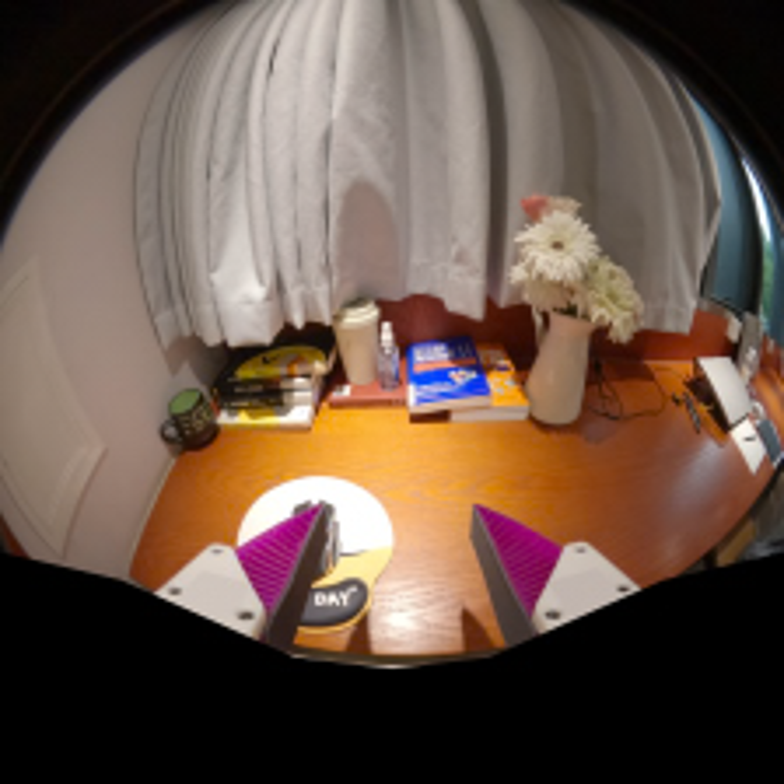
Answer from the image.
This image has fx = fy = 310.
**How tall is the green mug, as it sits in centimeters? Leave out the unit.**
9.9

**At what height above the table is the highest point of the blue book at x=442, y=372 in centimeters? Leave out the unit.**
6.2

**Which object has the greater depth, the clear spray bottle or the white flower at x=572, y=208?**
clear spray bottle

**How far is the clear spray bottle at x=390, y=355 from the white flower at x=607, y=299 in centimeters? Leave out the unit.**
37.7

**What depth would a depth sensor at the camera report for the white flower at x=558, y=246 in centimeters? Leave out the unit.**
33.4

